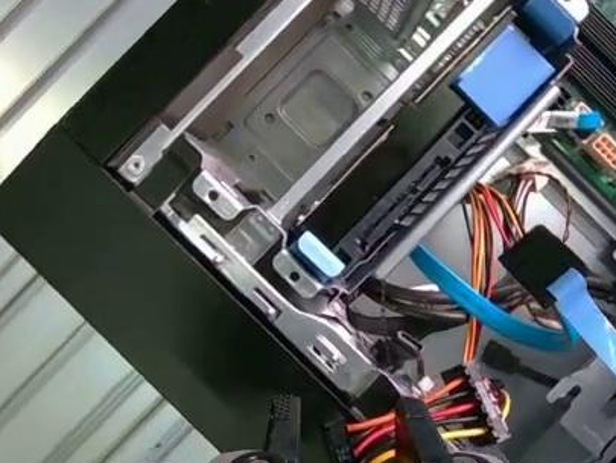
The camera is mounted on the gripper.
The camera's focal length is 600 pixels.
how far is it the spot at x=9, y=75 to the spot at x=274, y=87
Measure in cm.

roughly 15.6cm

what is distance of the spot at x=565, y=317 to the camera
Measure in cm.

roughly 14.6cm

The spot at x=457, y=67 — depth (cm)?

roughly 19.0cm

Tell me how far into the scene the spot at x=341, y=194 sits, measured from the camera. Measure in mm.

roughly 193mm

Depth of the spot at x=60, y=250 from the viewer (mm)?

roughly 175mm

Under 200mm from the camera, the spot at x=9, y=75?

no

